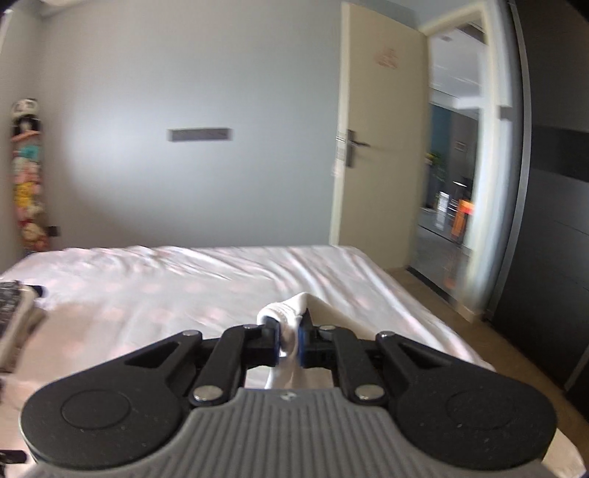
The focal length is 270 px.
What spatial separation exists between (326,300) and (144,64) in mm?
1974

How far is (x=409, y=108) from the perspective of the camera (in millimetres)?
1767

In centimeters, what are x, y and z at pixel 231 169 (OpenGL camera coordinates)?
(-39.8, 55.0, -182.3)

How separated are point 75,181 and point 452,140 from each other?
18.530ft

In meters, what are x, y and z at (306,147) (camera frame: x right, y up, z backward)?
(0.122, 0.708, -1.829)

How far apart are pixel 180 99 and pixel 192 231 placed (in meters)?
0.957

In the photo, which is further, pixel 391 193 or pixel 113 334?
pixel 391 193

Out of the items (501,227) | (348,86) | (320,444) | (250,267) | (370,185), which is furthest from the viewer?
(370,185)

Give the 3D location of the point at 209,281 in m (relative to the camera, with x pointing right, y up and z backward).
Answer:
(-0.273, -0.110, -0.914)

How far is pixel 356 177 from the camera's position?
1.830 metres

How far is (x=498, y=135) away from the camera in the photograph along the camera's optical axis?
116.2cm

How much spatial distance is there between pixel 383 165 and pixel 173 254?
1.531 meters

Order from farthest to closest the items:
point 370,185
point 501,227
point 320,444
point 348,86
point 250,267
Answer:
point 370,185 → point 348,86 → point 501,227 → point 250,267 → point 320,444

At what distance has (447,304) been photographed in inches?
67.19

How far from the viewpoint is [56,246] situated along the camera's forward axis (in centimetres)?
171.4

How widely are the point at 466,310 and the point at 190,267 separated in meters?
1.673

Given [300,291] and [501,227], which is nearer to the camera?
[300,291]

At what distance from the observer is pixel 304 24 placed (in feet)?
5.003

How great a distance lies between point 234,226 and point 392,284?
127.9 centimetres

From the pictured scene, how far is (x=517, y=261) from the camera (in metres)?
1.188

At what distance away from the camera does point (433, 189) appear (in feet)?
14.608

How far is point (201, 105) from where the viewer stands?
1.645 metres

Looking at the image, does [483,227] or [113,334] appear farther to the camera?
[483,227]
